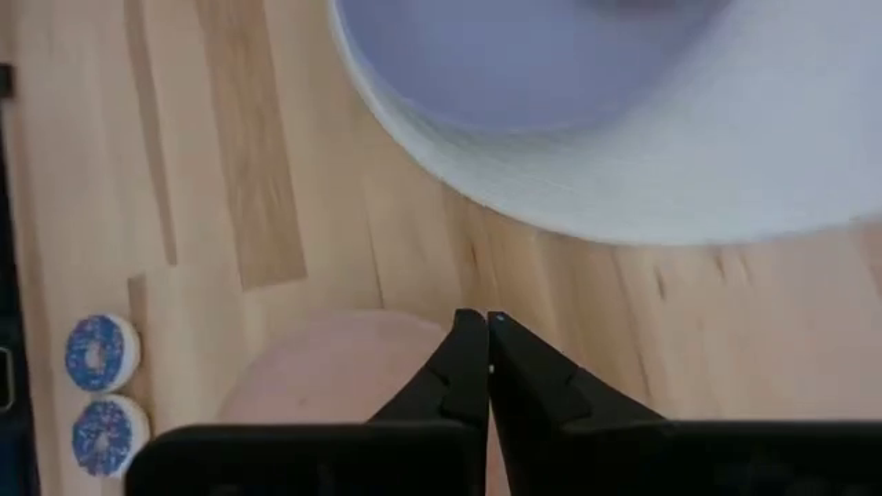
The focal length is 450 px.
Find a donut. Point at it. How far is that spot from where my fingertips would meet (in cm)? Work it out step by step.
Where the fingertips would meet: pixel (485, 328), depth ~ 10.9 cm
Donut: pixel (102, 357), depth ~ 27.6 cm
Ahead = object depth - fingertip depth = 27.6 - 10.9 = 16.7 cm
Right of the fingertips ~ -22.2 cm
Down from the fingertips ~ 4.7 cm
Distance = sqrt(ahead**2 + right**2 + down**2) = sqrt(16.7**2 + (-22.2)**2 + 4.7**2) = 28.2 cm
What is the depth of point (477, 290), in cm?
23.0
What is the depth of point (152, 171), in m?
0.293
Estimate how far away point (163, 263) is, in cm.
28.6
